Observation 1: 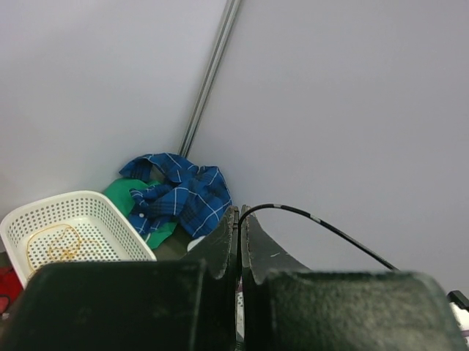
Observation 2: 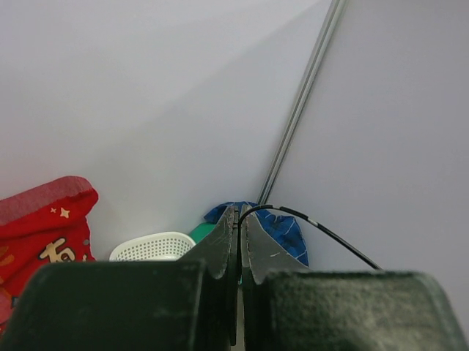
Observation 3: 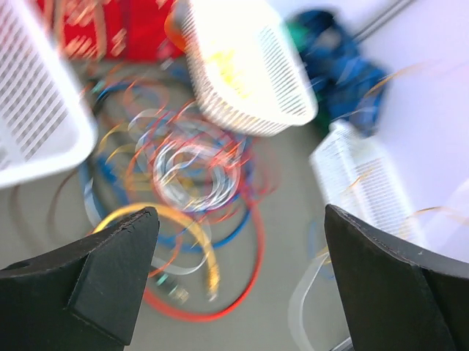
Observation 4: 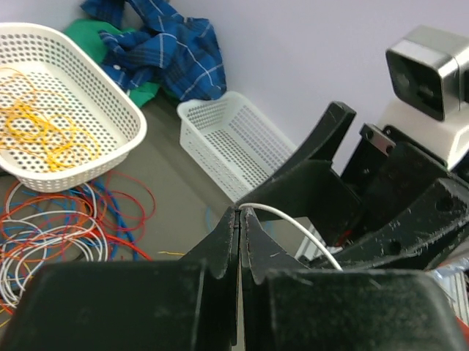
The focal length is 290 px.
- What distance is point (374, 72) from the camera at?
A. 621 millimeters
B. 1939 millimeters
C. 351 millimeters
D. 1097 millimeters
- A
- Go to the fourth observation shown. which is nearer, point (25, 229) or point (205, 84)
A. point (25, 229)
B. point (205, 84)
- A
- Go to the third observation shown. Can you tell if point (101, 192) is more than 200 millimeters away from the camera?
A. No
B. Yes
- B
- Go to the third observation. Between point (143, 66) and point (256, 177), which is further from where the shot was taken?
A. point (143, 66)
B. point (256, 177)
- B
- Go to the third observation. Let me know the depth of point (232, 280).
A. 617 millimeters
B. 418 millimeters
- B
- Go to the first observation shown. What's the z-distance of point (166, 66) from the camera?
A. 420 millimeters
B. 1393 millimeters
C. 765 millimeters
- C
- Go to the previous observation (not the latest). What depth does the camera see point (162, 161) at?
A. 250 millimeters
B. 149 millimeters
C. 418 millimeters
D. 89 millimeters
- C
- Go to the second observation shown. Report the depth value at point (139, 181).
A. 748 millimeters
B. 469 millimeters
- A
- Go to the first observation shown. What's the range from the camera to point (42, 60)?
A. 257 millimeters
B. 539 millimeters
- B
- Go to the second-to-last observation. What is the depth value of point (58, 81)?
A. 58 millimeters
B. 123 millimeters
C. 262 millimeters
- C
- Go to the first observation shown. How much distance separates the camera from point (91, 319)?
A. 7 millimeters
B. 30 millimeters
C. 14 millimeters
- B
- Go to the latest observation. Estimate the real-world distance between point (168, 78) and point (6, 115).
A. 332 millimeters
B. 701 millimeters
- A
